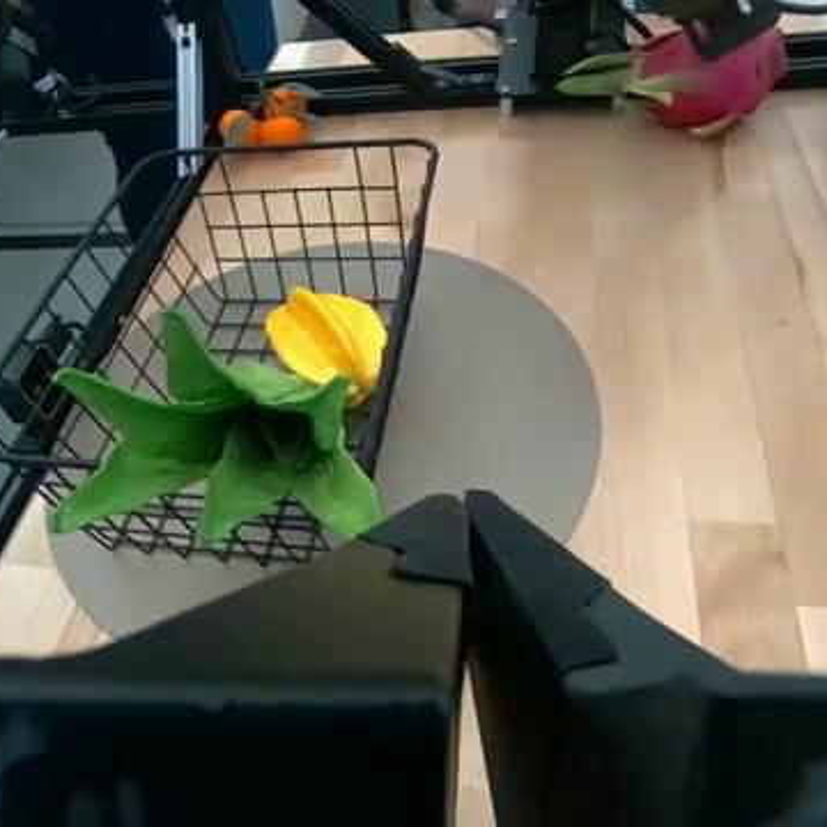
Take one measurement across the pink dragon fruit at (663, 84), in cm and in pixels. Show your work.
Physical size ≈ 18.3 cm
Edge pixels: (559, 87), (775, 81)
Size in pixels = √((775 − 559)² + (87 − 81)²) = 216 px
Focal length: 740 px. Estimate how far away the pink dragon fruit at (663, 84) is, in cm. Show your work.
Depth = focal length × physical size / size in pixels = 740 × 18.3 / 216 = 62.7 cm
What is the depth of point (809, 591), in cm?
37.9
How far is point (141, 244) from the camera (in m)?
0.662
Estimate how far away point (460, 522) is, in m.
0.094
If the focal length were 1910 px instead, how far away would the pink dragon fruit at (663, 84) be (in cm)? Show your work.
Depth = focal length × physical size / size in pixels = 1910 × 18.3 / 216 = 161.8 cm
